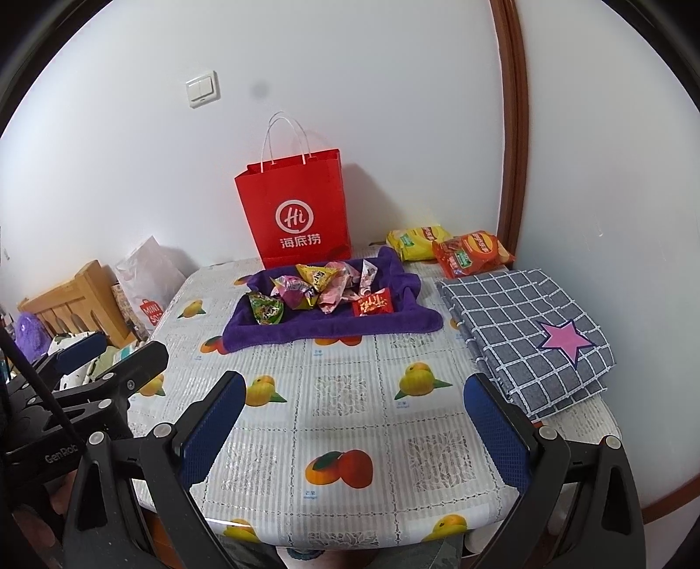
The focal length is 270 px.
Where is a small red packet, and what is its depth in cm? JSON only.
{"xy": [377, 303], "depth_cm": 48.6}
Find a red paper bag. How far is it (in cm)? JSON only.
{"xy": [292, 198], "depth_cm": 53.4}
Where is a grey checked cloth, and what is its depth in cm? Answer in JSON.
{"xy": [511, 318], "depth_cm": 41.9}
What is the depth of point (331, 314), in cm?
51.6
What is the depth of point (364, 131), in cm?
56.5
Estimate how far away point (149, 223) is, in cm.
64.8
